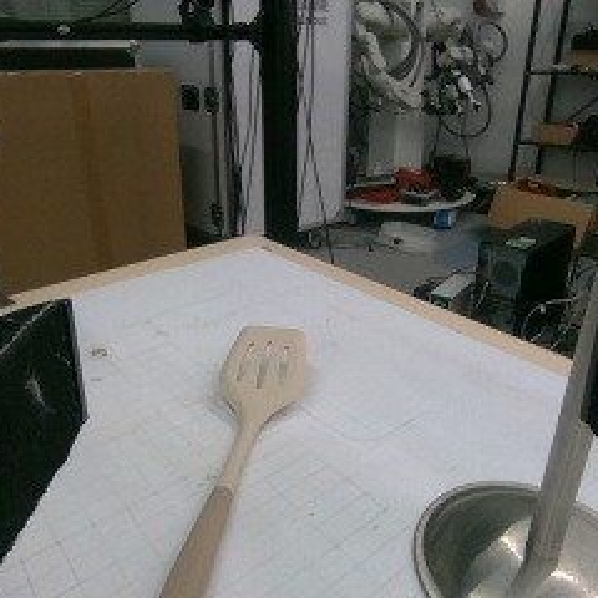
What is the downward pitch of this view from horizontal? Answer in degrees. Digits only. 25
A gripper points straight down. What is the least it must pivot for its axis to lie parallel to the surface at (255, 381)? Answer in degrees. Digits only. 72
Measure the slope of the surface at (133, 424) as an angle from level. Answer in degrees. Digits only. 0
